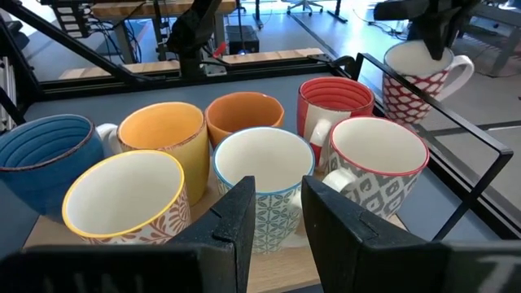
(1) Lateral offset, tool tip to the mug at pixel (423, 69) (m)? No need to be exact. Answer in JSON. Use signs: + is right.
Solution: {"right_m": 0.22}
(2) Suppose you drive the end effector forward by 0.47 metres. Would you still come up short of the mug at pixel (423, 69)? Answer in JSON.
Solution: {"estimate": false}
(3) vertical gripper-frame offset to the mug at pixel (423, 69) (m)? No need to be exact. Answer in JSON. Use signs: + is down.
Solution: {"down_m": -0.02}
